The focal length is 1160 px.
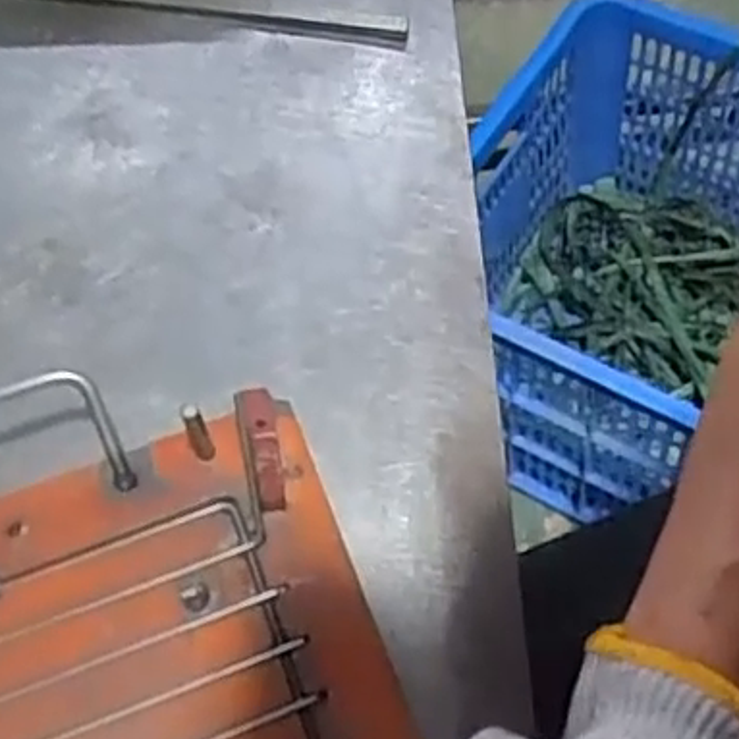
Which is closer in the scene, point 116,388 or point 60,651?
point 60,651

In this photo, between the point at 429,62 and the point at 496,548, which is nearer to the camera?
the point at 496,548

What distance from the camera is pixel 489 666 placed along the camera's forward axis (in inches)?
16.40

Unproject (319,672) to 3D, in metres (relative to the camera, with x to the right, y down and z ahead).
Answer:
(-0.017, 0.103, 0.404)

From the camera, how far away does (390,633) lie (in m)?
0.418

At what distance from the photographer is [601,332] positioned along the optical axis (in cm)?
117.8

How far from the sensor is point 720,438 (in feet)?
1.231

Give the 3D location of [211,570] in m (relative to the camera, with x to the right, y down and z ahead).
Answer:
(-0.056, 0.072, 0.423)

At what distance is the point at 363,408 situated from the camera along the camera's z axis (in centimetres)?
46.3

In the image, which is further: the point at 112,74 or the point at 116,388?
the point at 112,74

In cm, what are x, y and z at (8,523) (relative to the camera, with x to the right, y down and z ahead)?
(-13.2, 5.6, 43.4)

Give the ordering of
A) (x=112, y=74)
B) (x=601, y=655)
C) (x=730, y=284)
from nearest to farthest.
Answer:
1. (x=601, y=655)
2. (x=112, y=74)
3. (x=730, y=284)

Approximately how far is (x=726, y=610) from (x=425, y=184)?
24.5 cm

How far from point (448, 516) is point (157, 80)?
25.2 cm

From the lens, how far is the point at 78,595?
0.422 metres

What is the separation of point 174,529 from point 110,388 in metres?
0.075

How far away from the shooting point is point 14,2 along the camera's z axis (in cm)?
57.5

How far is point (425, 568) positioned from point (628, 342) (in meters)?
0.781

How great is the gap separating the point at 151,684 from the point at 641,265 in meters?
0.913

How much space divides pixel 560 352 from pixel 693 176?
45.2 centimetres

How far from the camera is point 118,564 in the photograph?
426mm

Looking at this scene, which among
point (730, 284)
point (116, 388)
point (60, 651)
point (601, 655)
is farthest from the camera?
point (730, 284)

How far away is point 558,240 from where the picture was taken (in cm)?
126.3
